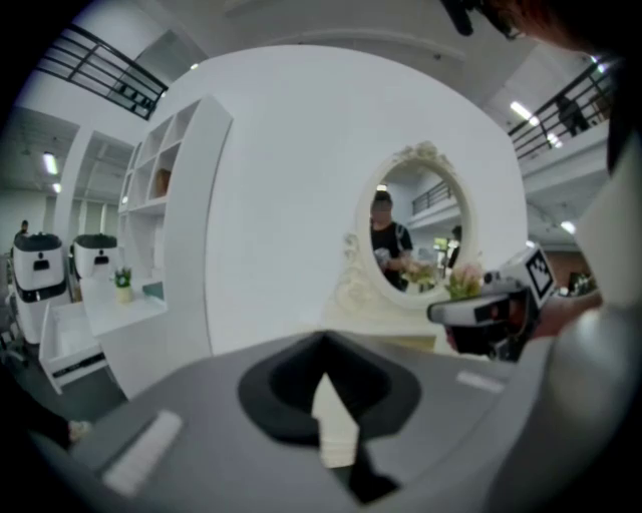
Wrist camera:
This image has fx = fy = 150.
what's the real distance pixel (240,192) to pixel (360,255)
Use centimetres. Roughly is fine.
About 65 centimetres

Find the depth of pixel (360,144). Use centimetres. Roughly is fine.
About 57 centimetres

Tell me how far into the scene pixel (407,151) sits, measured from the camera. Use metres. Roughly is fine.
About 0.49 metres

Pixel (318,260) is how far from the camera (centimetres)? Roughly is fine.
About 63 centimetres

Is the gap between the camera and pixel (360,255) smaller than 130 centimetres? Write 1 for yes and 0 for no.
1

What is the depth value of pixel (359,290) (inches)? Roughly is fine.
About 22 inches

